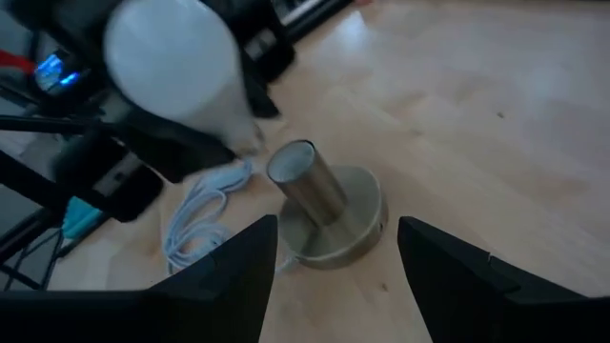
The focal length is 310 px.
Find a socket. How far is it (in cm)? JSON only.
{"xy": [329, 205], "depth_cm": 23.6}
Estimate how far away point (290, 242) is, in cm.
26.2
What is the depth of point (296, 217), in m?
0.275
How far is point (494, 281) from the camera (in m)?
0.061
